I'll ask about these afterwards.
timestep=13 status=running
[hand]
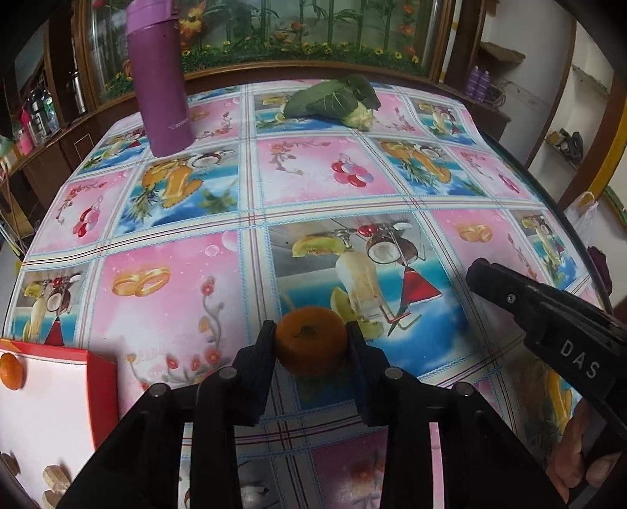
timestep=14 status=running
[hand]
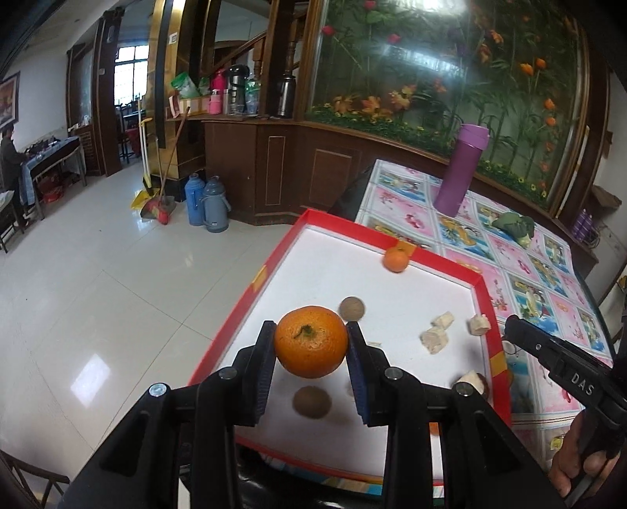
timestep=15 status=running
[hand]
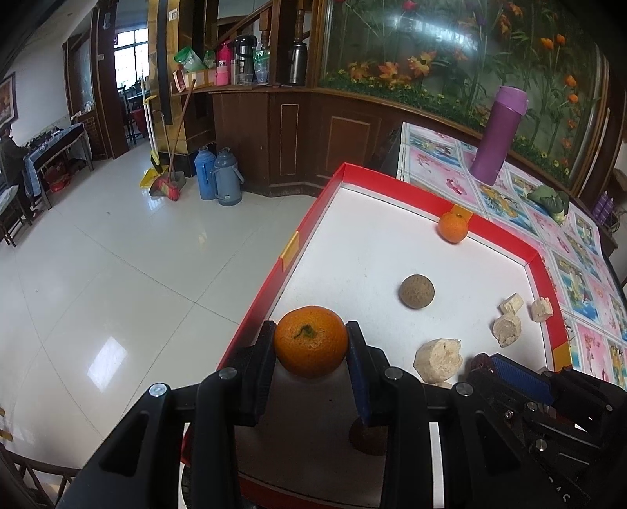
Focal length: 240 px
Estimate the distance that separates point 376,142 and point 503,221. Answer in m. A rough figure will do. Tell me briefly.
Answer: They're about 1.13 m apart.
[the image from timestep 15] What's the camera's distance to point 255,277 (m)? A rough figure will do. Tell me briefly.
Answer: 1.15 m, roughly.
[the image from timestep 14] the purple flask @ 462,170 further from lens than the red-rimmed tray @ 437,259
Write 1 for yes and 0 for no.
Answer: 1
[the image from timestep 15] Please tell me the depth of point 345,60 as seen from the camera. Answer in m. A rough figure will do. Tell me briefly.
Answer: That's 1.00 m.
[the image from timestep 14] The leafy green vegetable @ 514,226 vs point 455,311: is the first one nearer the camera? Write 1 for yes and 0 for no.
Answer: 0
